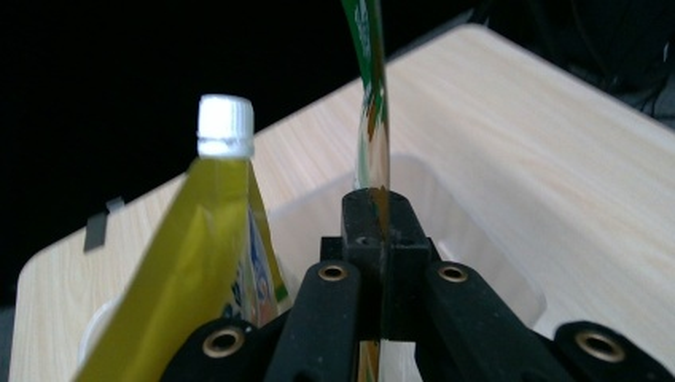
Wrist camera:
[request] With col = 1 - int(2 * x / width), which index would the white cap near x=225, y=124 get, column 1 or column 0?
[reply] column 1
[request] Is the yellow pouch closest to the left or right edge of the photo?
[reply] left
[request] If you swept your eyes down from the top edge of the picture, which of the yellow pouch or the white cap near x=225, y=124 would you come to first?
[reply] the white cap
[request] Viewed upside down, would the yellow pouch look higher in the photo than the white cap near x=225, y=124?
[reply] yes
